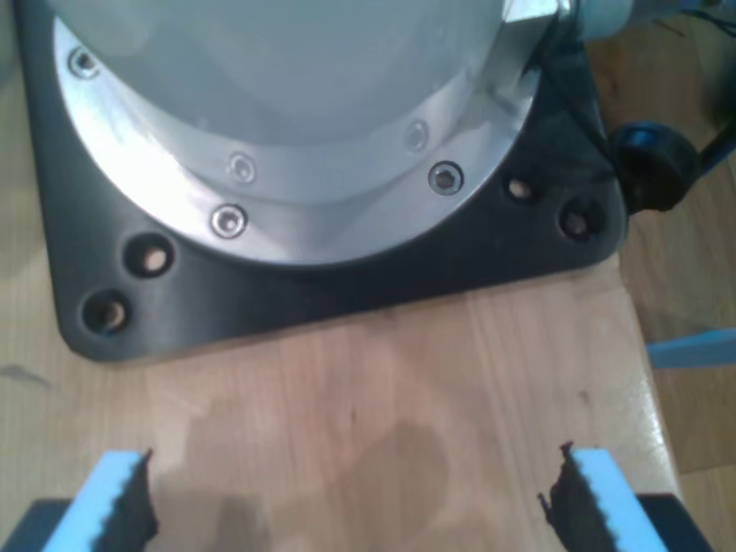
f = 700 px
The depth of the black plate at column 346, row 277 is 166 mm.
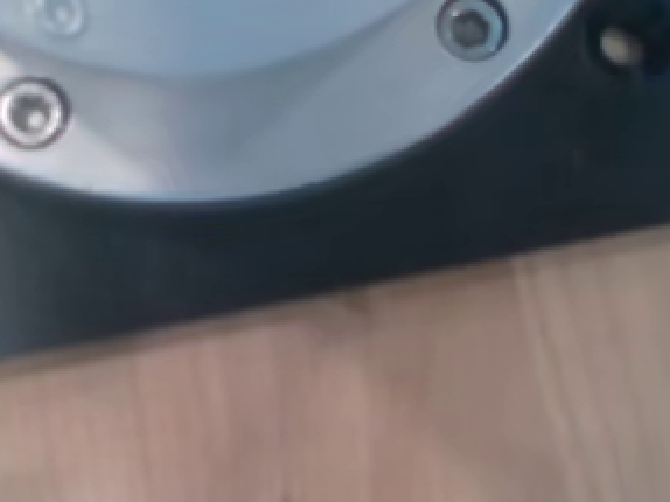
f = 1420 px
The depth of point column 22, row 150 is 163 mm.
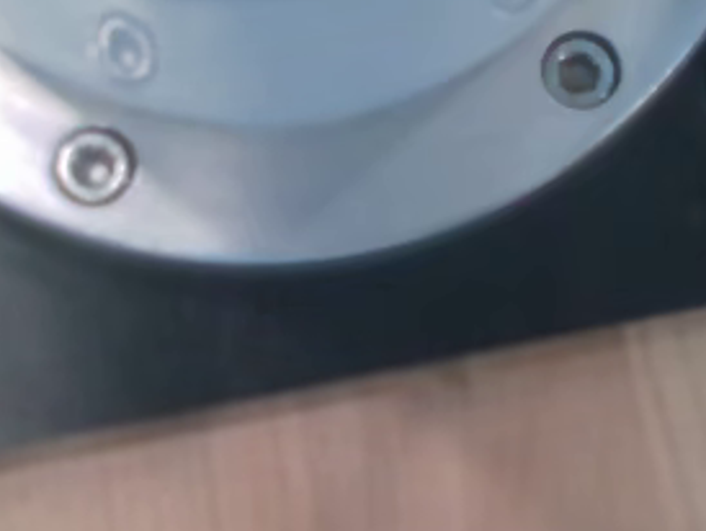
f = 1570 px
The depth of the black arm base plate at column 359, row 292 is 166 mm.
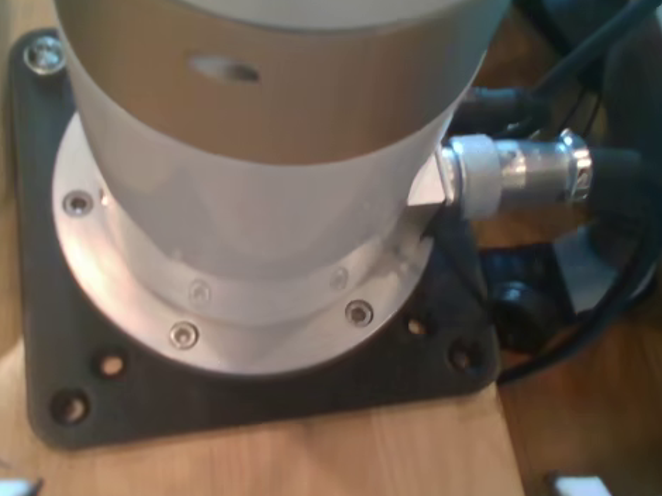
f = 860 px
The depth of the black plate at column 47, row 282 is 263 mm.
